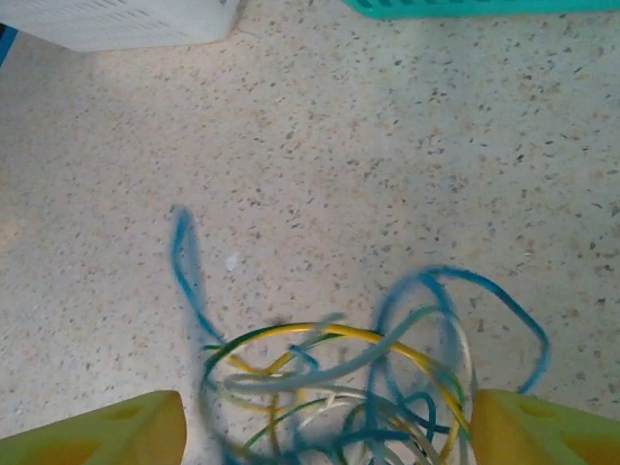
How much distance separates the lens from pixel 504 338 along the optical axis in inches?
5.66

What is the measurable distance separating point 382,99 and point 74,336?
230mm

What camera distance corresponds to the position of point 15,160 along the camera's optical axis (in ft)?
1.330

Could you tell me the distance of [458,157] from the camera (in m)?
0.174

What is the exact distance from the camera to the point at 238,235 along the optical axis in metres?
0.224

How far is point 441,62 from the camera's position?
7.57 inches

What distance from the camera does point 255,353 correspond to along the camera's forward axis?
196mm

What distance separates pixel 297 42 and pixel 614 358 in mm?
212

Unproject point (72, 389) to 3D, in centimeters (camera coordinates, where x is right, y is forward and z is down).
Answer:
(-14.1, 25.8, 9.3)

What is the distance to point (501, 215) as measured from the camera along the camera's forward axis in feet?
0.517

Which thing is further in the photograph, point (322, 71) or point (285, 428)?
point (322, 71)

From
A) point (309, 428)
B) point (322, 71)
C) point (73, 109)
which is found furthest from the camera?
point (73, 109)

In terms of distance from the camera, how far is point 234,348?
20.3cm

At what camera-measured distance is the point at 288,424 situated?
0.176 m

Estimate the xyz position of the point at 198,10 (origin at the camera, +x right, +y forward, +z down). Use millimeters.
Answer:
(-63, 254, -125)

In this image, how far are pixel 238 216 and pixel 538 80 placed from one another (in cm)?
14.7

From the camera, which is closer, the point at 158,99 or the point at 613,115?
the point at 613,115

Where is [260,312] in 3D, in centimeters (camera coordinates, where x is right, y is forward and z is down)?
(-2.3, 20.2, 3.7)

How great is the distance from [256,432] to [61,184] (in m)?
0.262

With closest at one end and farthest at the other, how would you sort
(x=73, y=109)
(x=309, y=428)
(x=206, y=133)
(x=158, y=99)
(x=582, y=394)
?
(x=582, y=394)
(x=309, y=428)
(x=206, y=133)
(x=158, y=99)
(x=73, y=109)

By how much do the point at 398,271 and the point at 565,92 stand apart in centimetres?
9.0

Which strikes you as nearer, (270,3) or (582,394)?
(582,394)

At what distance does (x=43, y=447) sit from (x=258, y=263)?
0.473 ft
